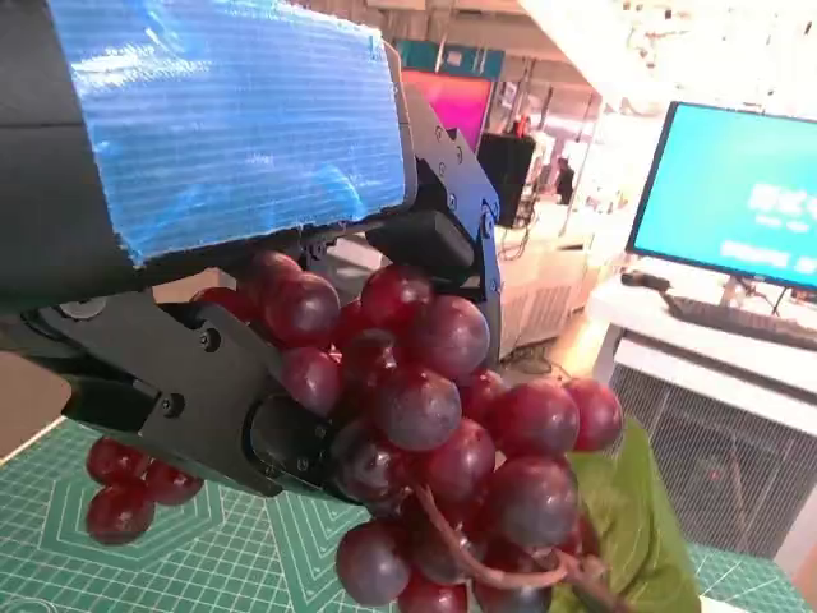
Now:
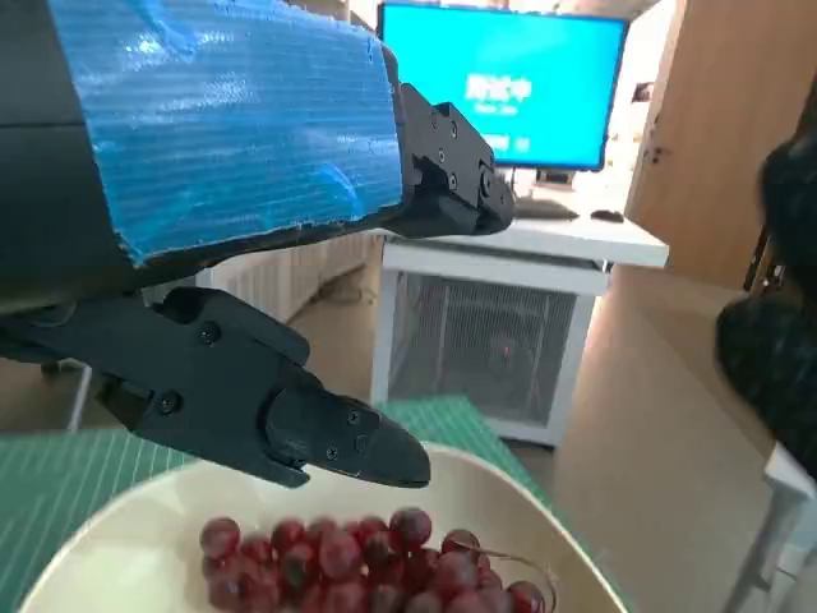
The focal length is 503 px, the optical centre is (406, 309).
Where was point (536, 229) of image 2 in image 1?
[809, 363]
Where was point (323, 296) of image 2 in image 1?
[513, 360]
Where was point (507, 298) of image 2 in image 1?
[739, 424]
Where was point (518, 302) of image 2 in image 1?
[753, 432]
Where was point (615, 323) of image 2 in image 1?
out of view
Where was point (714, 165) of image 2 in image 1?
out of view
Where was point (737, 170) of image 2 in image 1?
out of view
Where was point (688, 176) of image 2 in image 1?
out of view
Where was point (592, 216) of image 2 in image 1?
out of view
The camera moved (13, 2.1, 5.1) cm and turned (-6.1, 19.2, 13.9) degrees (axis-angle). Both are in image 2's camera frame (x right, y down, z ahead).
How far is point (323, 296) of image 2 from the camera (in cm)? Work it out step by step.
Same point in image 1: (513, 360)
Lens distortion: small
Corrected for the turn = (513, 360) rotated by (6.1, -19.2, -13.9) degrees = (346, 300)
Parallax in x = 346 - 323 = 23 px
Pixels from centre = 346 - 406 = -60 px
Depth = (focal length * move right - pixels from centre * move ahead) / parallax = (503 * 13 - (-60) * 5.1) / 23 = (6539 - (-306)) / 23 = 6845 / 23 = 297.6 cm
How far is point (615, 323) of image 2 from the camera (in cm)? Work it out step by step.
Same point in image 1: out of view, so can't triangulate
Depth by eye ≈ 271.2 cm
